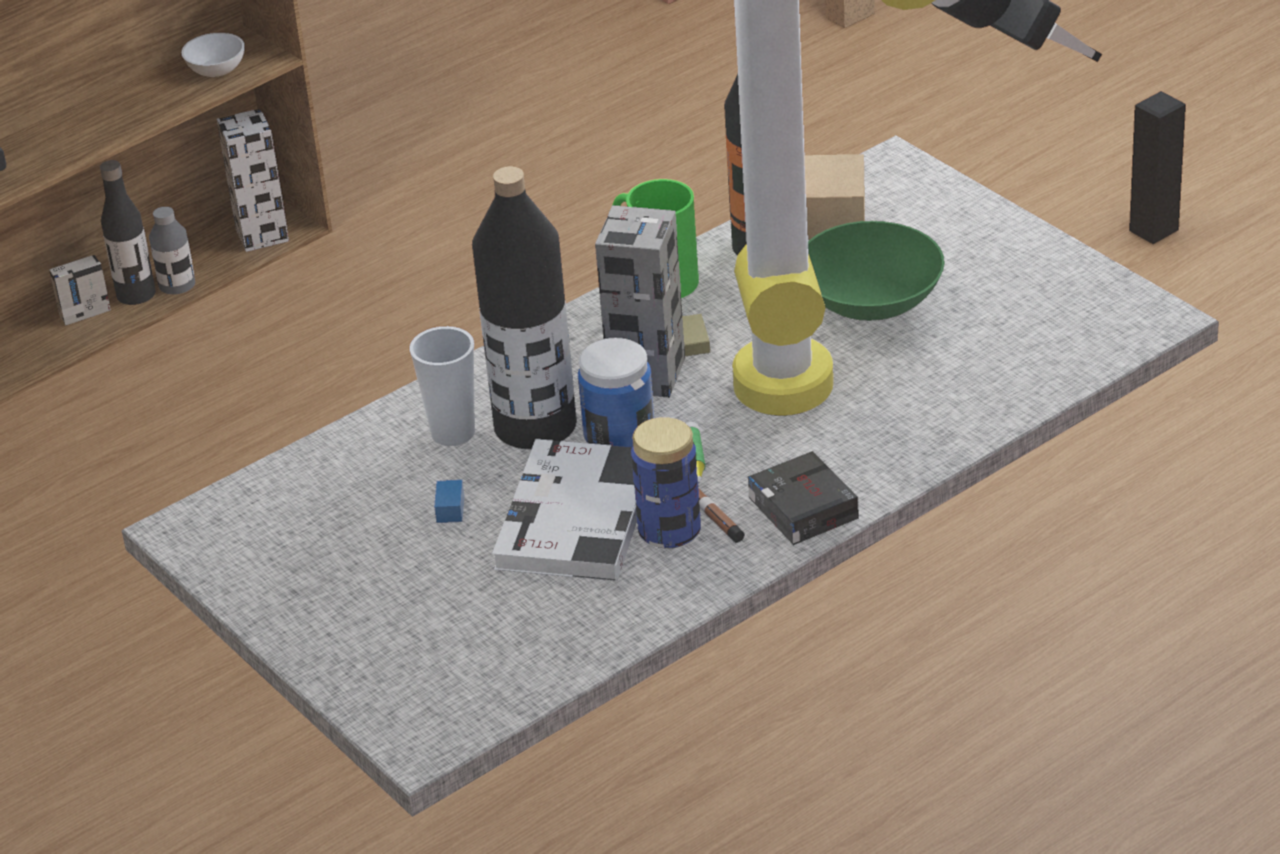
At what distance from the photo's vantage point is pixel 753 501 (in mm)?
3023

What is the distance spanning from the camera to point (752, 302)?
304.6 cm

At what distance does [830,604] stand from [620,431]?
35.73 inches

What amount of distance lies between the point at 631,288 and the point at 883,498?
340mm

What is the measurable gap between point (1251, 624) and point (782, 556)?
1.090 meters

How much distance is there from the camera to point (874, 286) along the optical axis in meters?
3.300

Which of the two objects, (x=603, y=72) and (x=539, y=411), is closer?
(x=539, y=411)

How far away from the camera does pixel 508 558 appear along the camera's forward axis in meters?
2.958

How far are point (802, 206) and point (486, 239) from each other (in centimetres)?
31.9

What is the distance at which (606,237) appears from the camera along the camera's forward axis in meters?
3.076

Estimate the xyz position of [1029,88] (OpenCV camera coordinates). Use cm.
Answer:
(63.2, -54.9, 487.2)

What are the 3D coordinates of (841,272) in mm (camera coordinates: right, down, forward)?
(222, -170, 3314)

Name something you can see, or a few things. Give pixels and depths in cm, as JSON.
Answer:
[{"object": "bottle", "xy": [523, 318], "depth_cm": 301.4}, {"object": "book", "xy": [570, 512], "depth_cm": 299.8}]

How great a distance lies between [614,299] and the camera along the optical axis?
3.107 m

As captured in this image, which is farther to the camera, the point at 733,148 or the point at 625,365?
the point at 733,148

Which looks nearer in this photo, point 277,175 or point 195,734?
point 195,734

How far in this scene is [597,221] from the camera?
464.8 centimetres

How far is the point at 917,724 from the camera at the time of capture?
372.7cm
